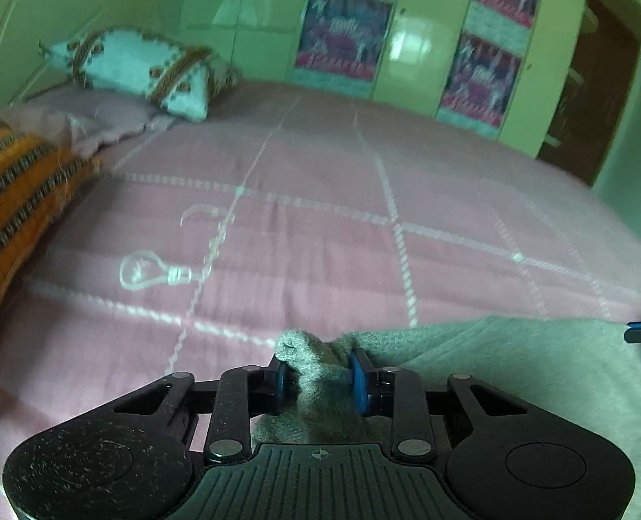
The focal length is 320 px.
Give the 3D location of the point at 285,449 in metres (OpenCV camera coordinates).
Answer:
(-0.008, 0.040, 0.060)

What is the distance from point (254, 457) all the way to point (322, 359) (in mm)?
83

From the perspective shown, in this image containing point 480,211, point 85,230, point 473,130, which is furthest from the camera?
point 473,130

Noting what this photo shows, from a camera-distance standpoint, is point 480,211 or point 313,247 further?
point 480,211

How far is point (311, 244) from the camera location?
0.857ft

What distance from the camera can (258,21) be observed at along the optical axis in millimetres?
1228

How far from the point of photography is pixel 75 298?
6.72 inches

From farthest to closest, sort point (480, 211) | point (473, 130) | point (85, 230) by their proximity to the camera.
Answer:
point (473, 130) → point (480, 211) → point (85, 230)

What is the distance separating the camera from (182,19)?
1.174 meters

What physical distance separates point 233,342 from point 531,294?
0.282m

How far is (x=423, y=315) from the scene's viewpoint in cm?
22.6

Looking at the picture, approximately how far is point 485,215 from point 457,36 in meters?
1.474

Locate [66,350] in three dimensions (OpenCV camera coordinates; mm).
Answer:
(-150, 50, 141)

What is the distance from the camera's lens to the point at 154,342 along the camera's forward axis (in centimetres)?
16.6

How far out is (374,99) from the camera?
4.900 ft

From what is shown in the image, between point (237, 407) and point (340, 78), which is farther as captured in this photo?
point (340, 78)

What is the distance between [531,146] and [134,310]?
7.031 ft

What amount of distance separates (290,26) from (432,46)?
701mm

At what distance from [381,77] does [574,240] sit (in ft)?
4.355

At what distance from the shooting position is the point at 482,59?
131.6 cm

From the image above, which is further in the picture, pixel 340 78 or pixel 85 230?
pixel 340 78

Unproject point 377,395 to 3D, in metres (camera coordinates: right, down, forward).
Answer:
(0.020, 0.046, 0.104)

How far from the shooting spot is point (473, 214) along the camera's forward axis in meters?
0.380
